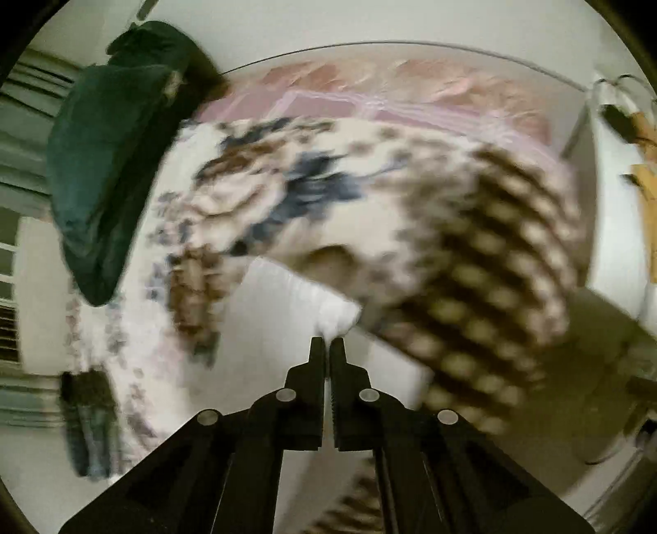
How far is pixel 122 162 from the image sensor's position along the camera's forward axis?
338 mm

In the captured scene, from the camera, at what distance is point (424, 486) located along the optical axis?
3.9 centimetres

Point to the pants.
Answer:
(283,316)

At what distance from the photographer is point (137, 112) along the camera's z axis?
0.309m

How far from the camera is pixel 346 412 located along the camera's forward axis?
2.87 inches
